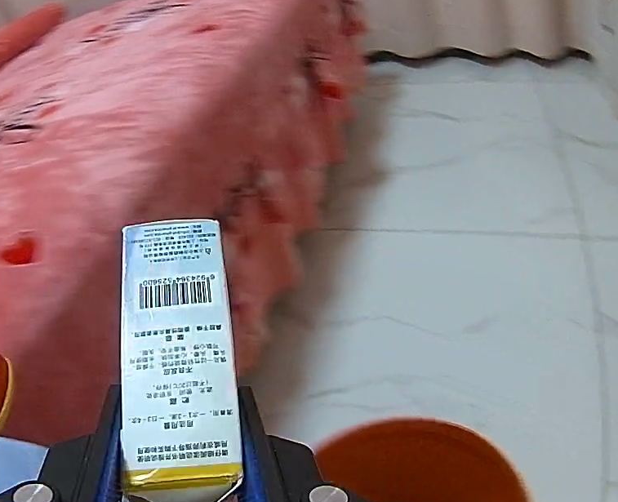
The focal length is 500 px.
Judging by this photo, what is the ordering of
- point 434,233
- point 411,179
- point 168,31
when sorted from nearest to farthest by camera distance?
point 168,31 < point 434,233 < point 411,179

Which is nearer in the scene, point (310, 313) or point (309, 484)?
point (309, 484)

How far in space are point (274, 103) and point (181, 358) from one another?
80.4cm

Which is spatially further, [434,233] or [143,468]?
[434,233]

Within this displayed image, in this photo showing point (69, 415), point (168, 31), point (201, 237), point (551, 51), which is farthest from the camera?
point (551, 51)

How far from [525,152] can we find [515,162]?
60 mm

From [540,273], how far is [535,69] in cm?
98.6

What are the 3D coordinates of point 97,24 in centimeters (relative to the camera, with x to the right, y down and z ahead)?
(-57.3, -67.1, 126.6)

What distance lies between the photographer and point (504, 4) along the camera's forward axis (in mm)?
1523

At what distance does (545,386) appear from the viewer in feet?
2.527

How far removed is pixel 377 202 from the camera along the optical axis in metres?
1.216

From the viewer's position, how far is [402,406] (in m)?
0.805

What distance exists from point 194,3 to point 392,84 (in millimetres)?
832

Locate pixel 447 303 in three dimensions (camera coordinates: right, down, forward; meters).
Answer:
(0.272, 0.096, 0.949)

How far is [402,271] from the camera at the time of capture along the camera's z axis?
103.0 cm

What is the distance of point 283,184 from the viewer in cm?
86.8

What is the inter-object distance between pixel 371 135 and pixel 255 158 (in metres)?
0.737

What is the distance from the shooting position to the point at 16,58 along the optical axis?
138.9 cm

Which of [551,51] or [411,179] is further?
[551,51]

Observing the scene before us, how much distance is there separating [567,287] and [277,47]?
0.717 metres

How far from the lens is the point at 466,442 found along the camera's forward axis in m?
0.374

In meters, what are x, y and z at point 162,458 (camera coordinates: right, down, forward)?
(-0.027, 0.041, 0.091)

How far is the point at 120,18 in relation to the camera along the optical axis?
122.6 cm
